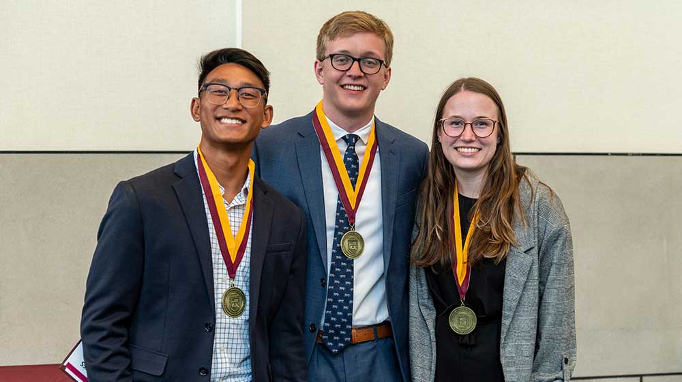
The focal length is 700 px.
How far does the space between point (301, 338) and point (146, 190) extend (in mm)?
747

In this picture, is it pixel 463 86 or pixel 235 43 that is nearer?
pixel 463 86

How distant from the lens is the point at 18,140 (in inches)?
157

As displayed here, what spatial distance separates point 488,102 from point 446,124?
18 cm

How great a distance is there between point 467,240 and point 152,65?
93.9 inches

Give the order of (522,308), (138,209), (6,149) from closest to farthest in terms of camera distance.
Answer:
(138,209) < (522,308) < (6,149)

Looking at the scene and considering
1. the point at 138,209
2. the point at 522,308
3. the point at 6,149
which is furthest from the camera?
the point at 6,149

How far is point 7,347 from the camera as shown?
398cm

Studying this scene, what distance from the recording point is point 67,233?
4020 mm

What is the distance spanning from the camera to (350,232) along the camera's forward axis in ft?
8.54

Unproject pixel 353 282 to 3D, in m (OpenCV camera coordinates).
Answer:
(0.05, 0.34, 2.59)

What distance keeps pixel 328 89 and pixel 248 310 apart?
970 millimetres

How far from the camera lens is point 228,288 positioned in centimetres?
215

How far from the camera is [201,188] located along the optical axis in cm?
221

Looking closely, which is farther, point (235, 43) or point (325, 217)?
point (235, 43)

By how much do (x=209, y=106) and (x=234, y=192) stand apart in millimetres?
292

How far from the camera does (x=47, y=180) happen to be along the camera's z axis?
402 cm

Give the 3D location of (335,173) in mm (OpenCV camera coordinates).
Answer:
(-20, -67, 2670)

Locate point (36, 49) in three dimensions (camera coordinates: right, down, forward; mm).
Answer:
(-1737, -807, 3982)

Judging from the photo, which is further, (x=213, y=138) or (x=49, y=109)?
(x=49, y=109)

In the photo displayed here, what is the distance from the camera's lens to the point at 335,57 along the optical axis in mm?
2695

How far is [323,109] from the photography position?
281cm

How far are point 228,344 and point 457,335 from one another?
2.78 ft
